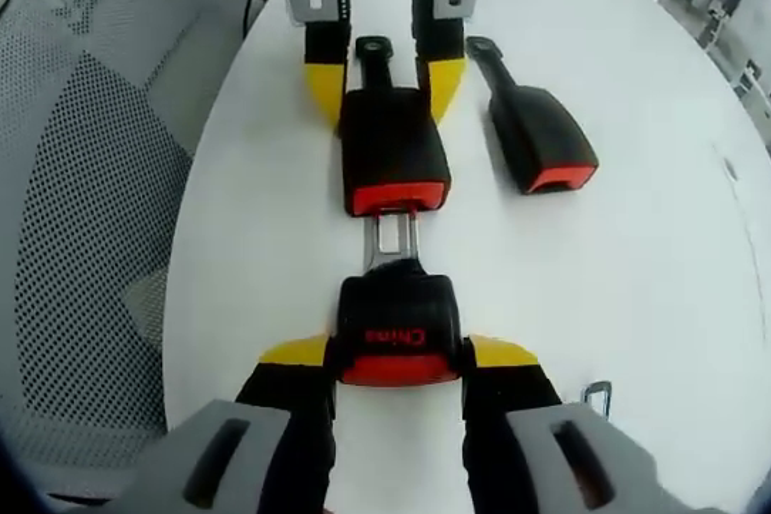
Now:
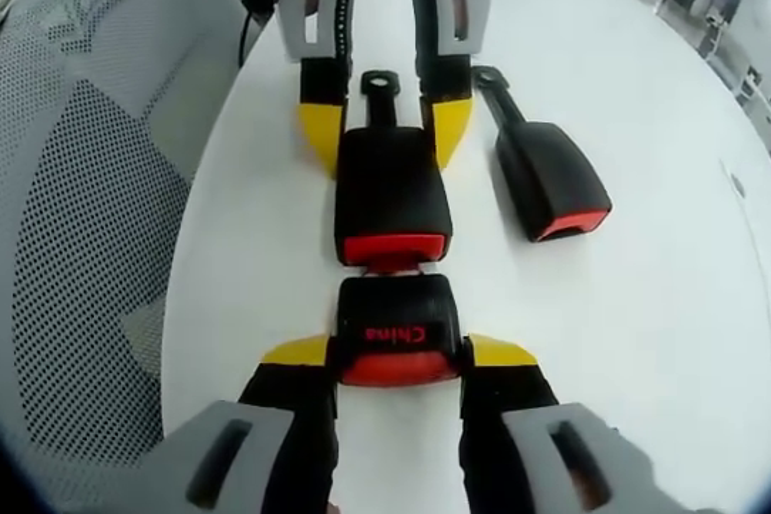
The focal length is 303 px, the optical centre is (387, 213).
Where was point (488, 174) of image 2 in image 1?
[481, 133]
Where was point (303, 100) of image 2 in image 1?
[308, 60]
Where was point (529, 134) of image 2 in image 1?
[521, 96]
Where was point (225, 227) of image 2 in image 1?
[231, 182]
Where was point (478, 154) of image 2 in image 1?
[472, 115]
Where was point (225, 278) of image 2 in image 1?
[231, 229]
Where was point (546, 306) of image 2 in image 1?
[538, 256]
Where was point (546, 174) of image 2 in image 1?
[536, 132]
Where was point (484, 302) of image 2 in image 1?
[478, 249]
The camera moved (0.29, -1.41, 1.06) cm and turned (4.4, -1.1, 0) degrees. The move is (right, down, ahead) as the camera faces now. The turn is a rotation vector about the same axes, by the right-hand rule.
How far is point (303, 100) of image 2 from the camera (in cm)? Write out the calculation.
Match in image 1: (308, 60)
Lens distortion: too large to triangulate
Depth by eye ≈ 13.1 cm
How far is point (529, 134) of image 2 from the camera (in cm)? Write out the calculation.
Match in image 1: (521, 96)
Lens distortion: too large to triangulate
Depth by eye ≈ 16.6 cm
